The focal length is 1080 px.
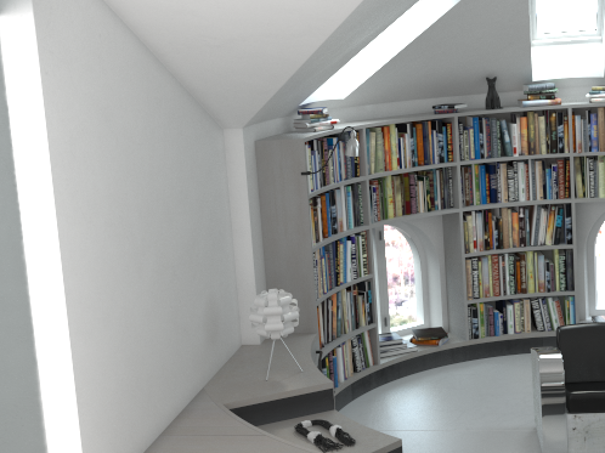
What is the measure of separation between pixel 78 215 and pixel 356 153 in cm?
280

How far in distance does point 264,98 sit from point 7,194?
7.34 ft

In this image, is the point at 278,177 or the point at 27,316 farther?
the point at 278,177

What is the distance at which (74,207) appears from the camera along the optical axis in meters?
4.82

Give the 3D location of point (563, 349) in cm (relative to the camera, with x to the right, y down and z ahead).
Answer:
(172, 81, 707)

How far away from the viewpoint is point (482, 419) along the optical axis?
755 cm

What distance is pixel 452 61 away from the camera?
8.35 m

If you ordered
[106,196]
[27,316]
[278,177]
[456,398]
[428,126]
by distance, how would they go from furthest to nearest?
[428,126]
[456,398]
[278,177]
[106,196]
[27,316]

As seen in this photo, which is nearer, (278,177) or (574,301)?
(278,177)

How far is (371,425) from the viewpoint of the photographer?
25.0 feet

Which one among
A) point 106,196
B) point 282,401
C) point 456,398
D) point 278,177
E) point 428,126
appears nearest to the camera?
point 106,196

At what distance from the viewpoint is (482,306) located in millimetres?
8882

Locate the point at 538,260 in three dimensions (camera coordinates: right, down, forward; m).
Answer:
(1.96, 0.28, 8.88)

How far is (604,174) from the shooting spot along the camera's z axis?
8.68 m

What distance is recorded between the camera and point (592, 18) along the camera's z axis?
2089cm

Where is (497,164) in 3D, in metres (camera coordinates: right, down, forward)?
(1.60, -0.51, 8.79)

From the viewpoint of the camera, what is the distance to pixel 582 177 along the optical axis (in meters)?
8.90

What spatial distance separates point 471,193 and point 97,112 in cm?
439

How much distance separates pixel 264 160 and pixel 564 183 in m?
2.79

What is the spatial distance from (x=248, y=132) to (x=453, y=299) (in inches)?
107

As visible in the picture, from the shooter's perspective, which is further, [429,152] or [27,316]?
[429,152]

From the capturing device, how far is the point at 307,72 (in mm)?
6573

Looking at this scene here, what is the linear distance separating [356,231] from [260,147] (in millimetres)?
1161
